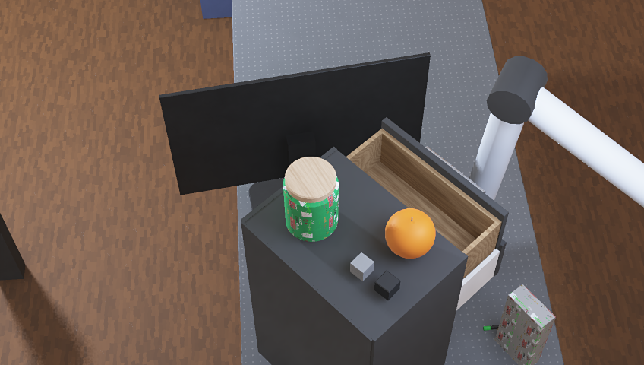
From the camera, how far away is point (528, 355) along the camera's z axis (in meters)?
1.96

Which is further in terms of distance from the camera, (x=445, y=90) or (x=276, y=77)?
(x=445, y=90)

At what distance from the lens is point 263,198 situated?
88.49 inches

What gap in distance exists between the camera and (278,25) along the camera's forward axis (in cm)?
256.2

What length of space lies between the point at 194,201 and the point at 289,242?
163.5 centimetres

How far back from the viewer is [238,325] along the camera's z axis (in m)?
2.97

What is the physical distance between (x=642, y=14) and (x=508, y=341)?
6.795 ft

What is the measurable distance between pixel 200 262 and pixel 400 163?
1.41m

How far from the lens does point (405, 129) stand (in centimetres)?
207.3

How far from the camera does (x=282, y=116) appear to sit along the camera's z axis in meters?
1.96

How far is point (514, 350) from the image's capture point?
200.4cm

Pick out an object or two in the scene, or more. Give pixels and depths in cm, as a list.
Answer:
- monitor [287, 121]: 197.4 cm
- block [387, 285]: 154.6 cm

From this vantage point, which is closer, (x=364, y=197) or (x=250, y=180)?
(x=364, y=197)

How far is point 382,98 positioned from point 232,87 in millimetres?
305

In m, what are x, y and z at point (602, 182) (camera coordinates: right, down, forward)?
(0.904, 0.001, 3.251)

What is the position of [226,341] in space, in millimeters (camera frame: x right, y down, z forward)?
(-278, 461, 2939)

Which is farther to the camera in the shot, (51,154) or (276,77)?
(51,154)

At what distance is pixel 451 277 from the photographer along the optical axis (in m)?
1.61
